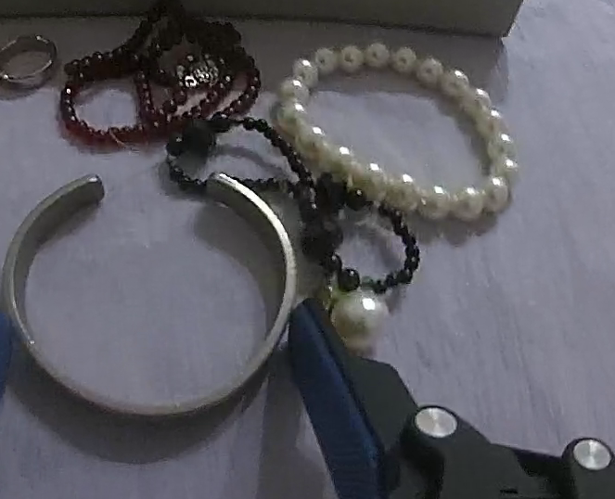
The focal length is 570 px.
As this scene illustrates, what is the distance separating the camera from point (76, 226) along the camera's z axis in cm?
13.6

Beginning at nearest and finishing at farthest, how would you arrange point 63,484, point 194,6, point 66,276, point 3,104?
point 63,484
point 66,276
point 3,104
point 194,6

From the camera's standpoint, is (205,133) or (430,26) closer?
(205,133)

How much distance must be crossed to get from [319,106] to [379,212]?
1.57 inches

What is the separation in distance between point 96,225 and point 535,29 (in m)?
0.186

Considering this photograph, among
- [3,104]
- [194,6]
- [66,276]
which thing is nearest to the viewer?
[66,276]

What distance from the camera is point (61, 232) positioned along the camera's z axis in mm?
134

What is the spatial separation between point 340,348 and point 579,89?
15.4 cm

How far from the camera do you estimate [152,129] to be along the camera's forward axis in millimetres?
152

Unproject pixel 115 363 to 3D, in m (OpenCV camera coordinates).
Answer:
(-0.042, 0.026, 0.121)

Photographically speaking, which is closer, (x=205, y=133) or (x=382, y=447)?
(x=382, y=447)

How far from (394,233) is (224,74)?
0.071 m

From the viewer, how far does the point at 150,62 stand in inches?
6.42

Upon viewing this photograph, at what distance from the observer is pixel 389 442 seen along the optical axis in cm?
8.3

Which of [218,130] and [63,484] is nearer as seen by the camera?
[63,484]

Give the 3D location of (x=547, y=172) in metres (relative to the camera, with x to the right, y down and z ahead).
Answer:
(0.078, -0.021, 0.170)

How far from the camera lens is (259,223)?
143mm

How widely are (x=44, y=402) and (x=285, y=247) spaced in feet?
0.217

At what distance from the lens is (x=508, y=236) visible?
0.511 ft

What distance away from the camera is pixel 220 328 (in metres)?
0.130

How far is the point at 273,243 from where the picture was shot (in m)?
0.140

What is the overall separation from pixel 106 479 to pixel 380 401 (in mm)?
60

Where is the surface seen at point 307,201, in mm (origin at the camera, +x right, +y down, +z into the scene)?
(0, -12, 146)
